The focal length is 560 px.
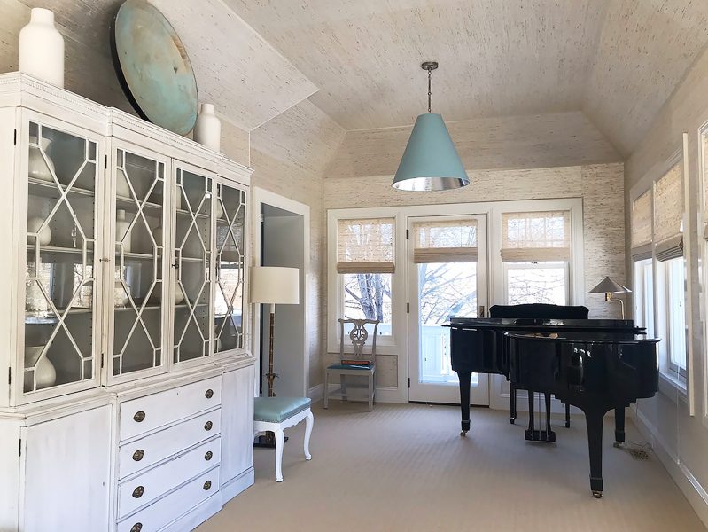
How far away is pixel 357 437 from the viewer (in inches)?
194

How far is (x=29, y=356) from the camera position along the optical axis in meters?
2.16

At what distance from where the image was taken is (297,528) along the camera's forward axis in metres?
3.11

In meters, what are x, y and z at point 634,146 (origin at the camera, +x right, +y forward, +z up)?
(2.55, 5.09, 1.08)

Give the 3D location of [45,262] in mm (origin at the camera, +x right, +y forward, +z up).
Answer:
(-1229, 2229, 12)

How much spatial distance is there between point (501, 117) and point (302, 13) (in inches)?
111

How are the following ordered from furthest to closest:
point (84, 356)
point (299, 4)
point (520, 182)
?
point (520, 182), point (299, 4), point (84, 356)

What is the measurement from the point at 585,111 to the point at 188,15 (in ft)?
12.6

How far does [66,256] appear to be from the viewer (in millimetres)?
2311

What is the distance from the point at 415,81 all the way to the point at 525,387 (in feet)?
8.81

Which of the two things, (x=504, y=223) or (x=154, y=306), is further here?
(x=504, y=223)

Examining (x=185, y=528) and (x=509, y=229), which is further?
(x=509, y=229)

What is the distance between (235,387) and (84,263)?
1.47 meters

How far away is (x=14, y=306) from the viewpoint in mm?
2092

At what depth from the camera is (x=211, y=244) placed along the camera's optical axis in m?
3.34

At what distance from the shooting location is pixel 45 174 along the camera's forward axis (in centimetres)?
223

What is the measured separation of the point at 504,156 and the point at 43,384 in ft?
16.3

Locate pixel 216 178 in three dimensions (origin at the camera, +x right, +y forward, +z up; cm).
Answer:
(-83, 339, 53)

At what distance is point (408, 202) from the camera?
6383 mm

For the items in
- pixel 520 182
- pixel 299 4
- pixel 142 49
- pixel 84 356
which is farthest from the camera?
pixel 520 182

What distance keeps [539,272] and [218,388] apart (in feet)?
12.7

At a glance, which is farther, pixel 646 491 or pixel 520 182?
pixel 520 182

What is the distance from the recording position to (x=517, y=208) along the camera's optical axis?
19.7 ft
